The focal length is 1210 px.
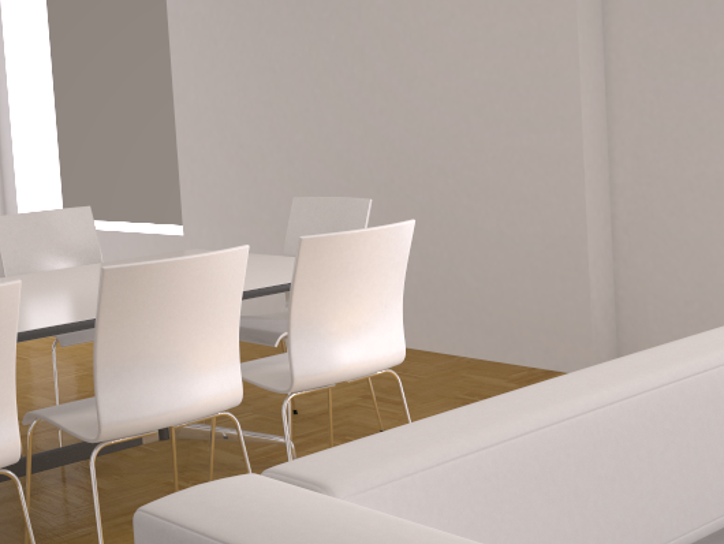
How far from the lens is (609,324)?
5.66m

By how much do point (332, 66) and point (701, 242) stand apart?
7.54ft

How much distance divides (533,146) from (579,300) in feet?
2.42

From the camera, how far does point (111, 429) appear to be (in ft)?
10.5

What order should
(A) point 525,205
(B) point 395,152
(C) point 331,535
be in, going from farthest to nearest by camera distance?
(B) point 395,152, (A) point 525,205, (C) point 331,535

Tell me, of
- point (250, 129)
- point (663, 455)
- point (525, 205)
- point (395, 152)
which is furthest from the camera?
point (250, 129)

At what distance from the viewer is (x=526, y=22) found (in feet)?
18.3

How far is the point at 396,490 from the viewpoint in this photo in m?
1.50

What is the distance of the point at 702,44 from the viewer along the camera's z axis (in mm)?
5148

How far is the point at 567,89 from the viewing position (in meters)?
5.47

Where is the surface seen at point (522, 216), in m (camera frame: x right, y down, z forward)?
(0.76, -0.26, 5.76)

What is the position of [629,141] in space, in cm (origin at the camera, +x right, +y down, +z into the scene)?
(120, -59, 549)

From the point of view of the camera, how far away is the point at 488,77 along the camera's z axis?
579cm

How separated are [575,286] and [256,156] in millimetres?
2390

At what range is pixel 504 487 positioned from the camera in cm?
162

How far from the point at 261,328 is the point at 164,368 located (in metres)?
1.33

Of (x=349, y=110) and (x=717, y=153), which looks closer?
(x=717, y=153)

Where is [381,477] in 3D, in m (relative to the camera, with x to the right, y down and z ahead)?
(0.02, 0.25, 1.49)

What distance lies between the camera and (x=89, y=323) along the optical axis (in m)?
3.53

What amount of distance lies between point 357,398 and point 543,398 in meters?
3.68

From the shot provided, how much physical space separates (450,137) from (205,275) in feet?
9.74

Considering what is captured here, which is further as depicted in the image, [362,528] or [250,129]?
[250,129]

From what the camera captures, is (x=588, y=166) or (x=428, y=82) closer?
(x=588, y=166)
